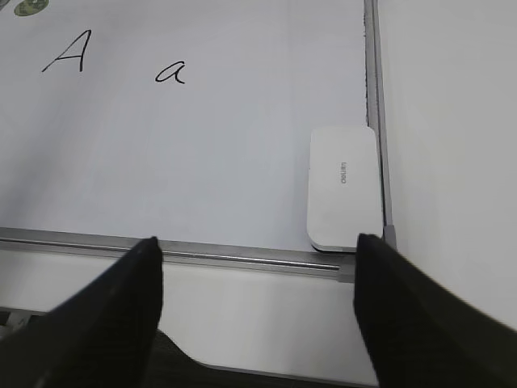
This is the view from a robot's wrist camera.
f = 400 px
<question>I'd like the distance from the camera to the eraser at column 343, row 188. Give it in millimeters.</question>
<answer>About 347 mm from the camera.</answer>
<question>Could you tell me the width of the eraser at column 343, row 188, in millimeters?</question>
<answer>Best guess: 63 mm.</answer>
